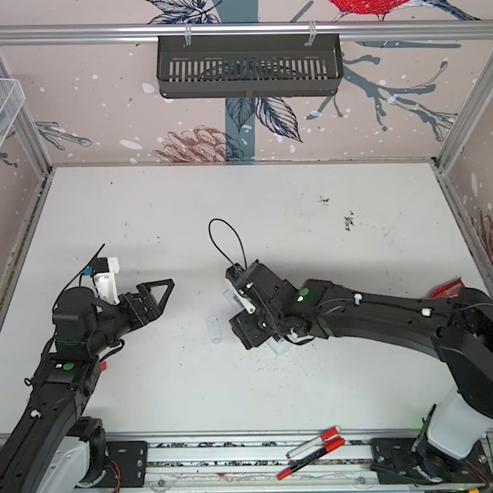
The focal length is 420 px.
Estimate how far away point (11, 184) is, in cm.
115.7
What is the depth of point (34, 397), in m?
0.570
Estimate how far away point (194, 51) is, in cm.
95.7
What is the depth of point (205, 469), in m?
0.753
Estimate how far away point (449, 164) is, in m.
1.257
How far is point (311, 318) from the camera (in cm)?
60.8
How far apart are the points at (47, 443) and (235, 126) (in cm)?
89.9
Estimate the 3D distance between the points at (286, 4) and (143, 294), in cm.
70.6
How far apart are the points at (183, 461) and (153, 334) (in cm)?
25.4
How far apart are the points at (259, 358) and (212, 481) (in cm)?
23.6
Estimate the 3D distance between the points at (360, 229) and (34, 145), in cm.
94.6
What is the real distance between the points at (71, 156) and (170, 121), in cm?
34.1
